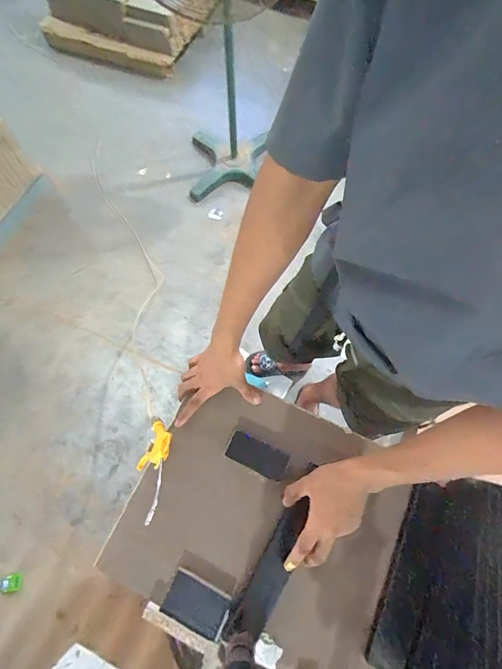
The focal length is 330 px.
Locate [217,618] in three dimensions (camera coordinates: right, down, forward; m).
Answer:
(-0.050, 0.428, 0.501)

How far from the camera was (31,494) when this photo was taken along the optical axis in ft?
3.828

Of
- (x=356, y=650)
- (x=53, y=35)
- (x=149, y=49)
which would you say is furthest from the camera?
(x=149, y=49)

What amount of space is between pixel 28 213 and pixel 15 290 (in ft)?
1.253

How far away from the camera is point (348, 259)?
1.149 feet

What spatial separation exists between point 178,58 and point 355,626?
2.989 metres

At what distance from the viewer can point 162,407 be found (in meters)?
1.456

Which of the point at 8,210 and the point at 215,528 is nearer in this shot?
the point at 215,528

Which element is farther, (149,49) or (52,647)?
(149,49)

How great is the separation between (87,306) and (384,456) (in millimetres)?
1512

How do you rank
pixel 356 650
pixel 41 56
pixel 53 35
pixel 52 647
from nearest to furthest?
pixel 356 650 < pixel 52 647 < pixel 41 56 < pixel 53 35

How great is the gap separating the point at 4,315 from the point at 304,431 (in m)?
1.473

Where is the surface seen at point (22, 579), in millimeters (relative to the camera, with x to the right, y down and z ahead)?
(-817, 877, 1193)

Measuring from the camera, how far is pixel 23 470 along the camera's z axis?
115.5cm

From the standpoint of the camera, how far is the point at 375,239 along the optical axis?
292 mm

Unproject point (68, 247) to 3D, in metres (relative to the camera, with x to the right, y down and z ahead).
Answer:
(-0.989, -0.474, 1.808)

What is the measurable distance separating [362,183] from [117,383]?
1.367 meters

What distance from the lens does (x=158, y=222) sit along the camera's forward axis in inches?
69.80

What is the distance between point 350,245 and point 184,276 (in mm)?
1369

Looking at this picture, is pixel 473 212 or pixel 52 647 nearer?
pixel 473 212

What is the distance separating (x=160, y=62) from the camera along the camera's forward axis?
2065 millimetres

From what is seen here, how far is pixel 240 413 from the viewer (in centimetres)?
63.2

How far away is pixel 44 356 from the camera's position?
1.412 meters
